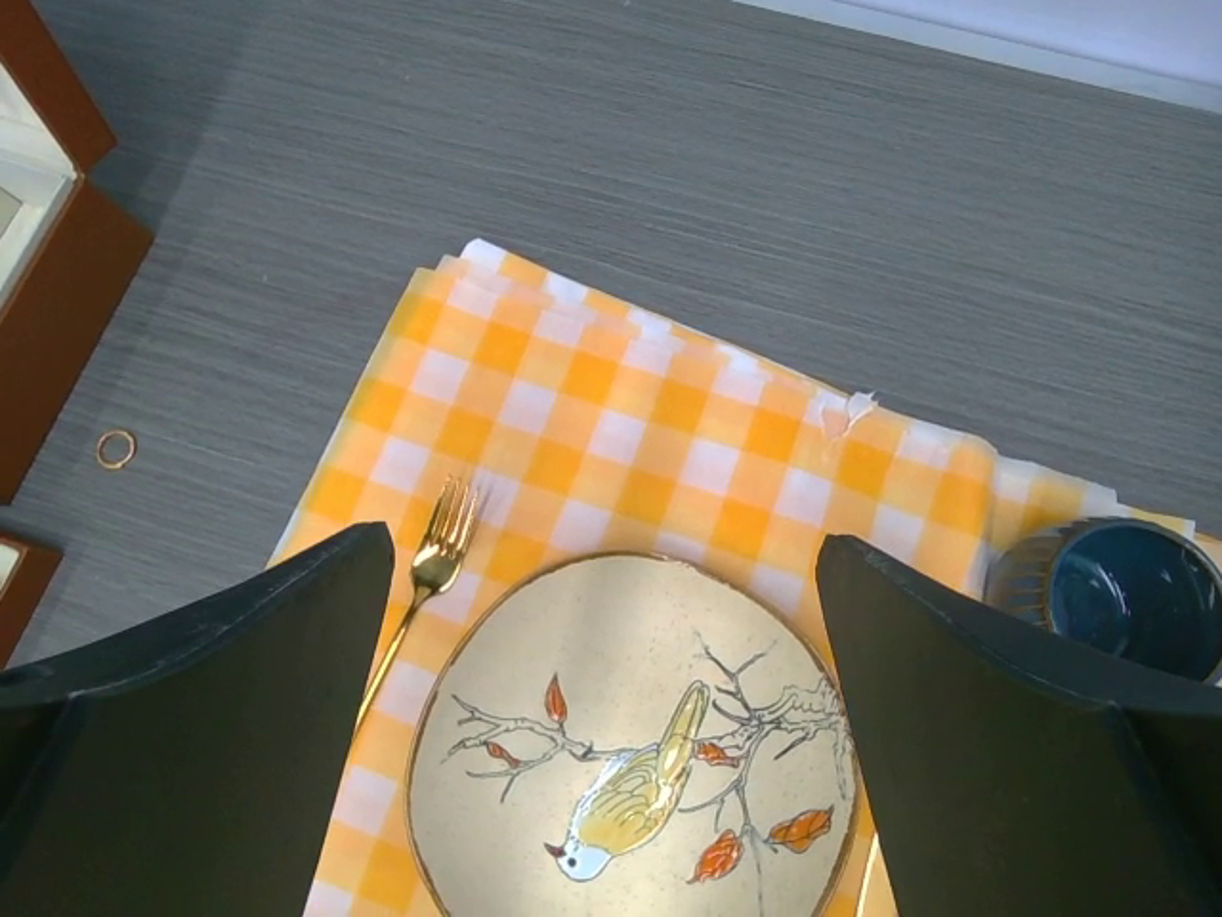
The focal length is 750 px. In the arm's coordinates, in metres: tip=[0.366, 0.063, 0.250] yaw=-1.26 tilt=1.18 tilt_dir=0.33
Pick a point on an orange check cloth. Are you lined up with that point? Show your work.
Orange check cloth: pixel (613, 428)
Going straight down, the gripper lands at: (622, 631)
Error right in the picture ≈ -0.006 m
Error up in the picture ≈ 0.104 m
Picture right, in the arm's axes = (cos(yaw), sin(yaw)) = (cos(-1.26), sin(-1.26)) = (0.306, -0.952)
Picture up, in the arm's axes = (-sin(yaw), cos(yaw)) = (0.952, 0.306)
Move = error right × picture right + error up × picture up = -0.006 × (0.306, -0.952) + 0.104 × (0.952, 0.306) = (0.097, 0.038) m
New position = tip + move = (0.366, 0.063) + (0.097, 0.038) = (0.463, 0.101) m
Distance to move = √(0.097² + 0.038²) = 0.104 m
Lined up (within 0.02 m)? 0.104 ≥ 0.02, so no
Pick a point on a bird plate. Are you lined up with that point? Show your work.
Bird plate: pixel (634, 749)
Going straight down, the gripper lands at: (622, 631)
Error right in the picture ≈ 0.006 m
Error up in the picture ≈ -0.053 m
Picture right, in the arm's axes = (cos(yaw), sin(yaw)) = (cos(-1.26), sin(-1.26)) = (0.306, -0.952)
Picture up, in the arm's axes = (-sin(yaw), cos(yaw)) = (0.952, 0.306)
Move = error right × picture right + error up × picture up = 0.006 × (0.306, -0.952) + (-0.053) × (0.952, 0.306) = (-0.049, -0.022) m
New position = tip + move = (0.366, 0.063) + (-0.049, -0.022) = (0.317, 0.041) m
Distance to move = √((-0.049)² + (-0.022)²) = 0.054 m
Lined up (within 0.02 m)? 0.054 ≥ 0.02, so no
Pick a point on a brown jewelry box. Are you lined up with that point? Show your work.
Brown jewelry box: pixel (65, 295)
Going straight down, the gripper lands at: (622, 631)
Error right in the picture ≈ -0.300 m
Error up in the picture ≈ 0.172 m
Picture right, in the arm's axes = (cos(yaw), sin(yaw)) = (cos(-1.26), sin(-1.26)) = (0.306, -0.952)
Picture up, in the arm's axes = (-sin(yaw), cos(yaw)) = (0.952, 0.306)
Move = error right × picture right + error up × picture up = -0.300 × (0.306, -0.952) + 0.172 × (0.952, 0.306) = (0.072, 0.338) m
New position = tip + move = (0.366, 0.063) + (0.072, 0.338) = (0.438, 0.401) m
Distance to move = √(0.072² + 0.338²) = 0.346 m
Lined up (within 0.02 m)? 0.346 ≥ 0.02, so no
